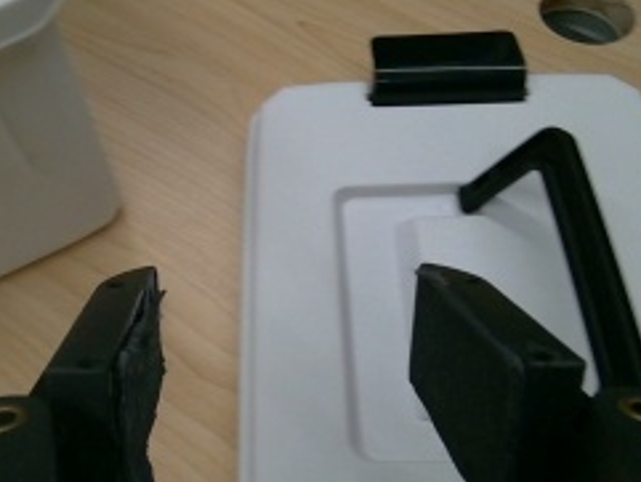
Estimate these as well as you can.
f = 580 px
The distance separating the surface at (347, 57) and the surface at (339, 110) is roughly 67 millimeters.
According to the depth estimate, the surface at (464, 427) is 83 millimeters from the camera.
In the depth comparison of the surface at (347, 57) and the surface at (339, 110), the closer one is the surface at (339, 110).
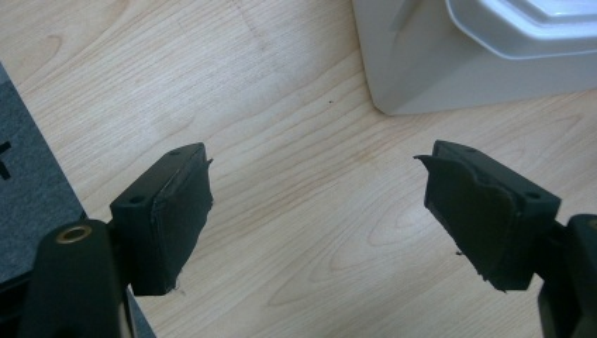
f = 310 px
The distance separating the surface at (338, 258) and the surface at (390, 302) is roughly 46 millimeters.
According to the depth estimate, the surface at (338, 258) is 203 millimeters from the camera.
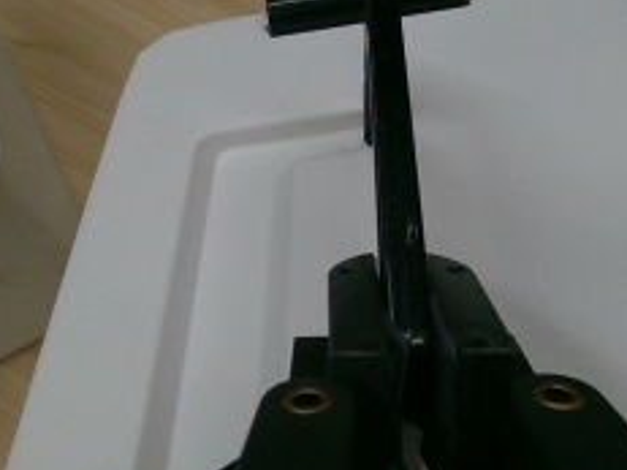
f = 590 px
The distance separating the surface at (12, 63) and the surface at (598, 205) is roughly 362 millimeters.
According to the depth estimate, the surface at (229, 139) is 209 millimeters from the camera.
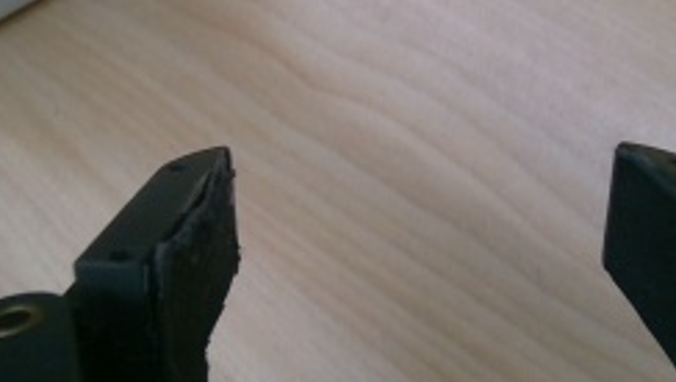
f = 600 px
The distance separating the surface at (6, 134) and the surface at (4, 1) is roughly 47 millimeters.
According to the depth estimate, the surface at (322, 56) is 205 millimeters from the camera.
